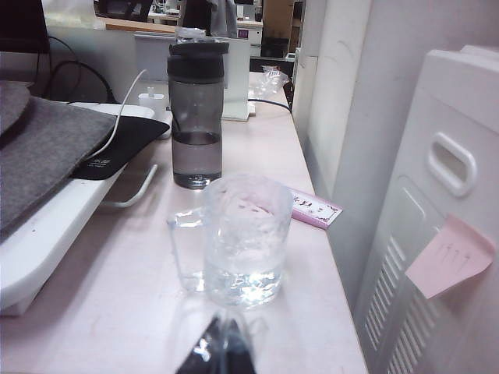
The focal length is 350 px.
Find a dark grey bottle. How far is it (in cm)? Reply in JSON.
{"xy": [197, 117], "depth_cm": 45.6}
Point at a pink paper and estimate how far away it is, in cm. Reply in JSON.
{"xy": [451, 257], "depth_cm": 32.0}
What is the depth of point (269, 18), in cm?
325.4
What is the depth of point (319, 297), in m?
0.334
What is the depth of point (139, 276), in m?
0.344
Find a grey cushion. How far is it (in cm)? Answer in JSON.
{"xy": [44, 147], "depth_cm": 40.5}
